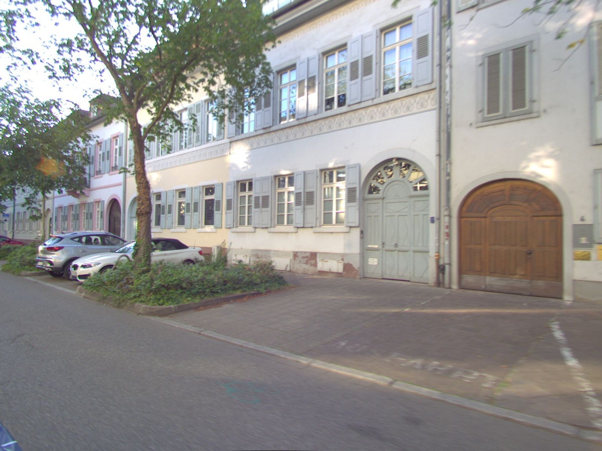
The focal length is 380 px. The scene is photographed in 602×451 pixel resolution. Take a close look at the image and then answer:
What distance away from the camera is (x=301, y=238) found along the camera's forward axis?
13487mm

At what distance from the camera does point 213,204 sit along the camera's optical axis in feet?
55.6

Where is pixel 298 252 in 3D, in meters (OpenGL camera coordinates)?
(-0.10, -0.95, -13.49)

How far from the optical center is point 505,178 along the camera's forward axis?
9638mm

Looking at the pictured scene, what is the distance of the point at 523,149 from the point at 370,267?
16.8 ft

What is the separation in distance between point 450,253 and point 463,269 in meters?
0.55

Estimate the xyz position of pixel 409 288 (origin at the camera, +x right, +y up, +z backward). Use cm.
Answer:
(277, -158, -986)

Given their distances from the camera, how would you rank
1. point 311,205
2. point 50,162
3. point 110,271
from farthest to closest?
point 50,162
point 311,205
point 110,271

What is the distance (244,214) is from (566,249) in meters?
11.0

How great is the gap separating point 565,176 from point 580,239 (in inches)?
53.7

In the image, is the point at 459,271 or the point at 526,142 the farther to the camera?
the point at 459,271

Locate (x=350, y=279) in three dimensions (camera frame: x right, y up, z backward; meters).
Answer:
(1.52, -1.60, -11.73)

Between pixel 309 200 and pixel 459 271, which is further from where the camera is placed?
pixel 309 200

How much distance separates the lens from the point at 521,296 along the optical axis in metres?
9.03

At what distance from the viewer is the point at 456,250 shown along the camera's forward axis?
401 inches

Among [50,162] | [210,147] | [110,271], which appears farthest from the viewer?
[210,147]

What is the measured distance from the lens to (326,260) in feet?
41.7

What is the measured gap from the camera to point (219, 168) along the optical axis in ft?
54.7

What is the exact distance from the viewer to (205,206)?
58.0 feet

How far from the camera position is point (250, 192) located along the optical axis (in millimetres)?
15500

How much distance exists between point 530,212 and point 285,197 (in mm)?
7837

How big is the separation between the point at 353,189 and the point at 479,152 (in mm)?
3690

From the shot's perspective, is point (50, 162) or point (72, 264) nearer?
point (72, 264)
